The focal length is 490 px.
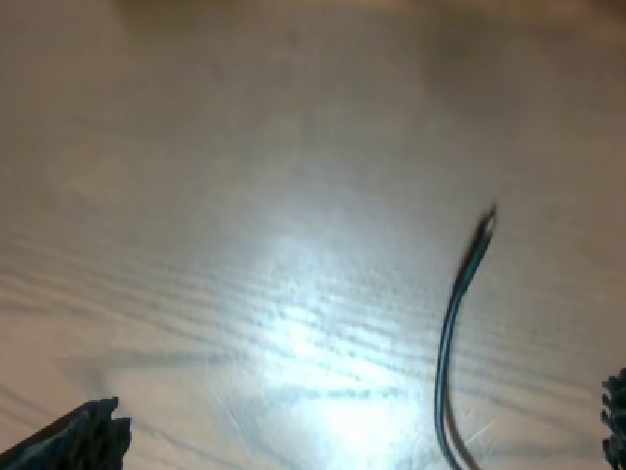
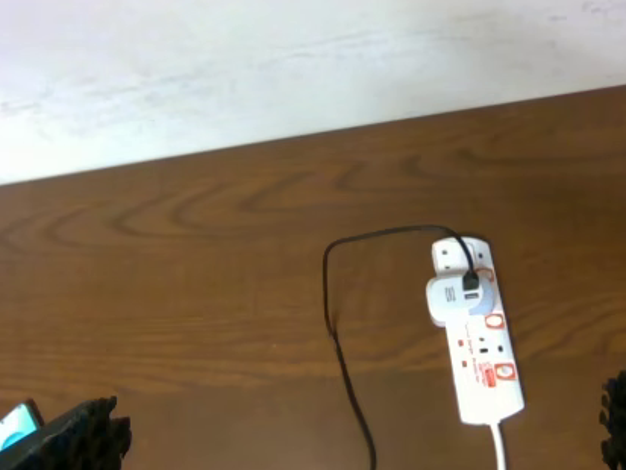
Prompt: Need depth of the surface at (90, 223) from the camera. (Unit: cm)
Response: 75.3cm.

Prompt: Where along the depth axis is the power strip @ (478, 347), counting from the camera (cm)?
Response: 50.8cm.

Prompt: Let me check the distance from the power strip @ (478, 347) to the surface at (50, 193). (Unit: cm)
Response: 68.4cm.

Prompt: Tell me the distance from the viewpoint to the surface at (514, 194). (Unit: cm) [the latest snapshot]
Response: 60.4cm.

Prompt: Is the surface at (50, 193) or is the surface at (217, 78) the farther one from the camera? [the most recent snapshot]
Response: The surface at (50, 193).

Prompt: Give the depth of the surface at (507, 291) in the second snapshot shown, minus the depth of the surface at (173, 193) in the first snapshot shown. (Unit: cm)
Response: 30.2cm.

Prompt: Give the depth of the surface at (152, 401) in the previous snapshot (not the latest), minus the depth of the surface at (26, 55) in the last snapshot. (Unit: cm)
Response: -31.6cm.

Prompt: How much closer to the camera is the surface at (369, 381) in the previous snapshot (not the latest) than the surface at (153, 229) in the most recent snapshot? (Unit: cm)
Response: 47.2cm.

